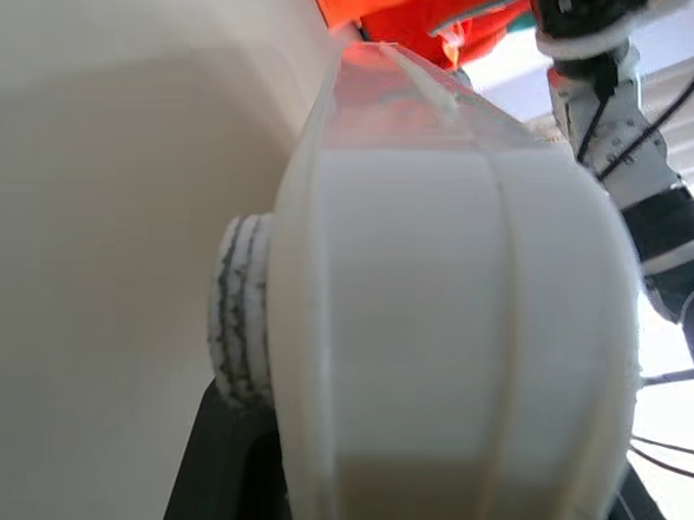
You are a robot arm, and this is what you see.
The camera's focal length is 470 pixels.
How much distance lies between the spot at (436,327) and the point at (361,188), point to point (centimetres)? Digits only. 2.0
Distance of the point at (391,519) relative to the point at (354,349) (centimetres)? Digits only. 2.6
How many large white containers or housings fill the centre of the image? One large white object.
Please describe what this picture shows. The picture is a close view of a smooth white object beside a pale surface, with a ridged round piece at its left side, black parts below, and orange-red material, machinery and cables in the background.
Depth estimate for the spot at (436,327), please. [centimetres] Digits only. 5.6
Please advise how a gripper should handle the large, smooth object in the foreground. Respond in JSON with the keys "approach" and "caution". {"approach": "Close the gripper gently and evenly on opposite sides of the body.", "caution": "The surface looks smooth and may be slippery, so avoid sudden movements and excessive force."}
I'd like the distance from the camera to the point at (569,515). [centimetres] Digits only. 6.2
